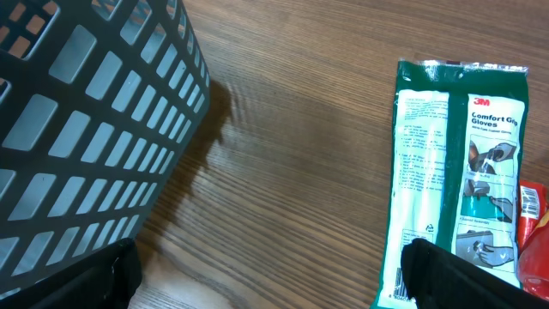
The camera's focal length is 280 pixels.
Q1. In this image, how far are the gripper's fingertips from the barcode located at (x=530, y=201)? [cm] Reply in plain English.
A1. From the fingertips, the distance to the barcode located at (x=530, y=201) comes to 32.2 centimeters.

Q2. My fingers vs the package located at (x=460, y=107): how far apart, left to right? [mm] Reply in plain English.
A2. Relative to the jaws, the side-to-side position of the package located at (x=460, y=107) is 202 millimeters to the right.

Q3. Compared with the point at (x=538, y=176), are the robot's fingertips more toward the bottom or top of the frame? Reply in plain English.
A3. The robot's fingertips are nearer the bottom of the frame than the point at (x=538, y=176).

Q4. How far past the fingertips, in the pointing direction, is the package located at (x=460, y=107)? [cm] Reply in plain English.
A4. In the pointing direction, the distance still to close between the jaws and the package located at (x=460, y=107) is 22.3 centimeters.

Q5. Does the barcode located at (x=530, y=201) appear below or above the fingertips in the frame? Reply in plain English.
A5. The barcode located at (x=530, y=201) appears above the fingertips in the frame.

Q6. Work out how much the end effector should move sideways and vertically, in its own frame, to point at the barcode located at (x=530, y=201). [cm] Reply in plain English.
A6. The sideways and vertical offset from the gripper's axis to the barcode located at (x=530, y=201) is 26.2 centimeters to the right and 9.4 centimeters down.

